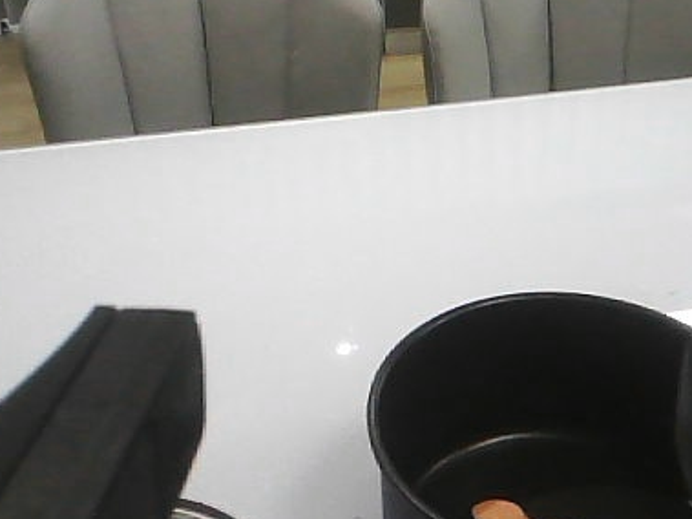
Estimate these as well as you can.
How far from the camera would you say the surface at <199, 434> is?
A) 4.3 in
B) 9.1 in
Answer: A
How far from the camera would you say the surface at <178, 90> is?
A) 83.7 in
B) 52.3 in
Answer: B
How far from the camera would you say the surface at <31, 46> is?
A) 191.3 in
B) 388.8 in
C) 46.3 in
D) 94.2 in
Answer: C
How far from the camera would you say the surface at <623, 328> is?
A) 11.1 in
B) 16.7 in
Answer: B
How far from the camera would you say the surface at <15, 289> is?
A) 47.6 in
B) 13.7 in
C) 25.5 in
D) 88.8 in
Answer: C
